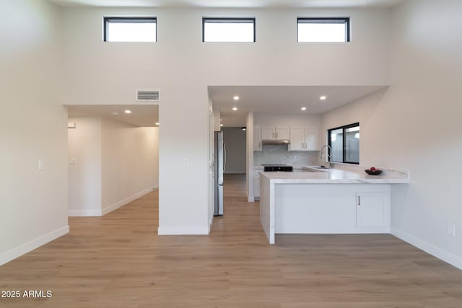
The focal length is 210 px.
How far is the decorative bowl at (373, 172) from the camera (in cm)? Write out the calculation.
Endpoints: (365, 171), (382, 171)
Real size ≈ 28.9 cm
Size in the image = 382 - 365 = 17 px
Depth = focal length · real size / size in the image = 210 · 28.9 / 17 = 357.0 cm
